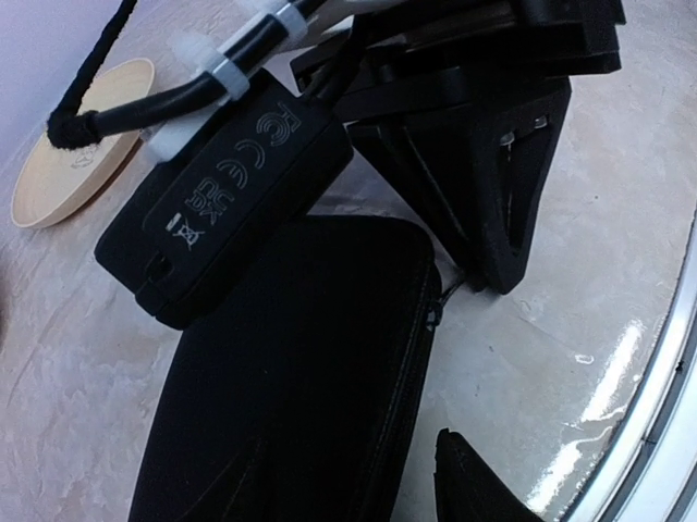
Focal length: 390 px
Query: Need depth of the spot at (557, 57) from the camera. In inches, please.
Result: 2.8 in
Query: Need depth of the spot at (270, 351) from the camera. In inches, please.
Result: 5.4 in
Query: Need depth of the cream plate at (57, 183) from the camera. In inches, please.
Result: 11.6 in
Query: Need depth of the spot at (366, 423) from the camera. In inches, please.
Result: 4.5 in
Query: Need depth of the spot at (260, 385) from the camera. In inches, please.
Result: 5.2 in
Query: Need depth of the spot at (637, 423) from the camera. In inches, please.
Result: 4.3 in
